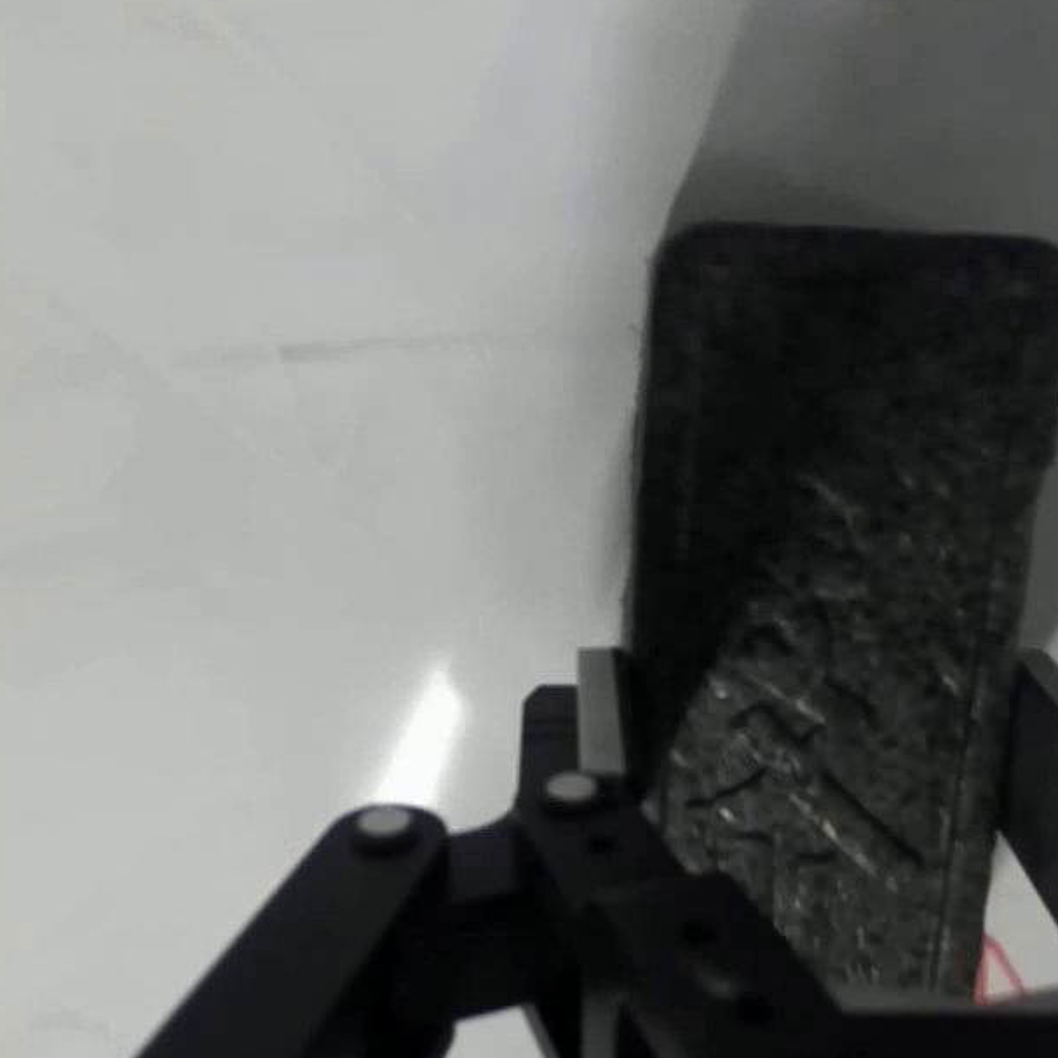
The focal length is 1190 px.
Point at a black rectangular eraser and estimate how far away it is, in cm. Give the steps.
Position in the image: (835, 576)
Endpoints: (630, 578), (1018, 622)
Apparent size = sqrt((1018 - 630)^2 + (622 - 578)^2) = 390 px
True size: about 4.9 cm
Depth = focal length * true size / apparent size = 1190 * 4.9 / 390 = 15.0 cm
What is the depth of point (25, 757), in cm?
18.4
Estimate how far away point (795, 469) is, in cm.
14.6
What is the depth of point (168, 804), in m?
0.19
